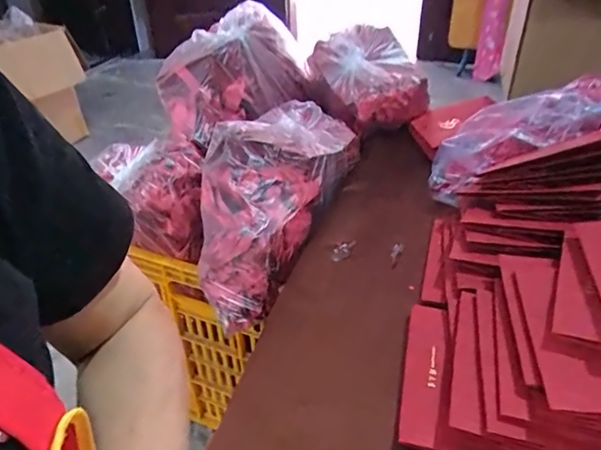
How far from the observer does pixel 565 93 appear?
64.4 cm

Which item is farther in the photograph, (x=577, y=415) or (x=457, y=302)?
(x=457, y=302)

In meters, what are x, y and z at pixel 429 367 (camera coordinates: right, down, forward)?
(0.107, 0.118, 0.412)

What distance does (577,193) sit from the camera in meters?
0.474

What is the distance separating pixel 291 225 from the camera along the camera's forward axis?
59.1 centimetres

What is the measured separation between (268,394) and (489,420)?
18.3 cm

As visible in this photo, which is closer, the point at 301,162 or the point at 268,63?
the point at 301,162

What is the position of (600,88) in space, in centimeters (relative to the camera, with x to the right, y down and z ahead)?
(38.7, -17.7, 64.1)

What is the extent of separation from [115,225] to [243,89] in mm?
527

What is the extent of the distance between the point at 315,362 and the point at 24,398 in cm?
32.7

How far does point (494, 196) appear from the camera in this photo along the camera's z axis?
521 mm

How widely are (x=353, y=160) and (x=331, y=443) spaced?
411 mm

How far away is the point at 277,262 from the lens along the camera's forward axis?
2.016ft

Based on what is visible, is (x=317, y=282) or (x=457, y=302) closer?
(x=457, y=302)

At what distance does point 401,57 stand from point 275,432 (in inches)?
24.66

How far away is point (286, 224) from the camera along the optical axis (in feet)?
1.935

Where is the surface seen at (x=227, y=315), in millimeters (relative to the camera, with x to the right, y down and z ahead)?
(-96, 119, 656)

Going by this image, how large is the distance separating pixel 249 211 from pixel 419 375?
0.953ft

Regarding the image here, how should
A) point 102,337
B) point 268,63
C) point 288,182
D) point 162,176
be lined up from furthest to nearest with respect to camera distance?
1. point 268,63
2. point 162,176
3. point 288,182
4. point 102,337

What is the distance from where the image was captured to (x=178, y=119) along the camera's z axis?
81.3 cm

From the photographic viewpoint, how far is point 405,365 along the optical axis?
421mm

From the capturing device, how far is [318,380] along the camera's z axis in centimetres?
44.5

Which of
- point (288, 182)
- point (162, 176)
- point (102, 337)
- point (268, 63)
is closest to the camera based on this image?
point (102, 337)
